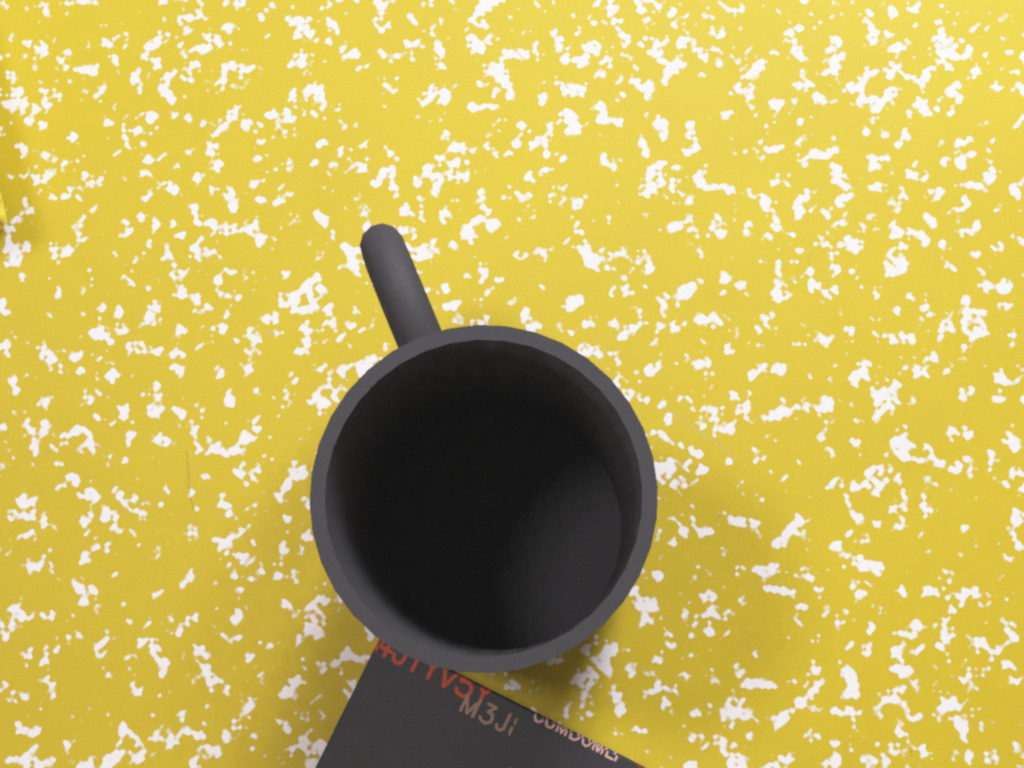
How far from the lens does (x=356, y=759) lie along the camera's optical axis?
1.115 ft

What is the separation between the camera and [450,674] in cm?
34.3

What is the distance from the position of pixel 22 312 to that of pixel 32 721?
10.8 cm

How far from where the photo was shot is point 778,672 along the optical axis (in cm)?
35.0

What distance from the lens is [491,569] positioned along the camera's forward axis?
35.3cm

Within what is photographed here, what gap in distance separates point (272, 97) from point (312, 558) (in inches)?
5.01

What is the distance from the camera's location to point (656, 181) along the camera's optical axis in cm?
37.4

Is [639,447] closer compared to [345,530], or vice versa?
[639,447]

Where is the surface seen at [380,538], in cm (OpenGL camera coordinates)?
(-3.3, -3.9, -35.2)

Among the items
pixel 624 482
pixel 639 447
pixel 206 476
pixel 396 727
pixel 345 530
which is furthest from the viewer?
pixel 206 476

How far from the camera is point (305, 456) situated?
0.364 metres

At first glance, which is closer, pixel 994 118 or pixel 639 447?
pixel 639 447

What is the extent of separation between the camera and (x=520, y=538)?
1.163 feet

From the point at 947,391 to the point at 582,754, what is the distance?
0.437 feet

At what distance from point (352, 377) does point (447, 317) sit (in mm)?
30

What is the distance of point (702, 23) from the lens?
38.2cm

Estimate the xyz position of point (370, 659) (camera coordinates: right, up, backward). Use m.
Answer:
(-0.035, -0.069, -0.345)
